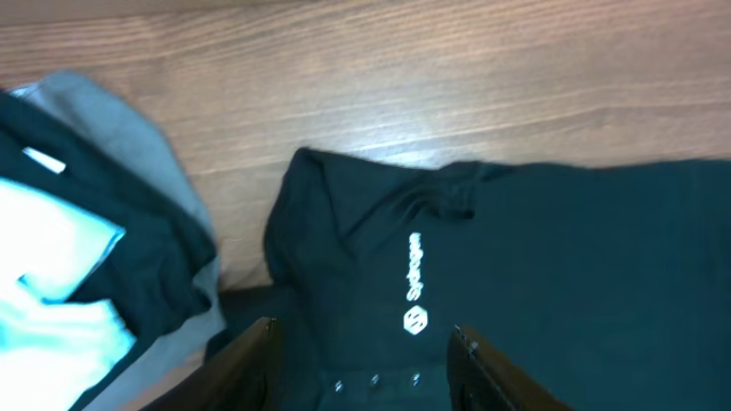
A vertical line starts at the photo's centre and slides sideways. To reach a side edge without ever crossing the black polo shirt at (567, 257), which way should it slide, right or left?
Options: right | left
left
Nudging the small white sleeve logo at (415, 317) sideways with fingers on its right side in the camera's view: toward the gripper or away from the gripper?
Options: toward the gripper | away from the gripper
toward the gripper
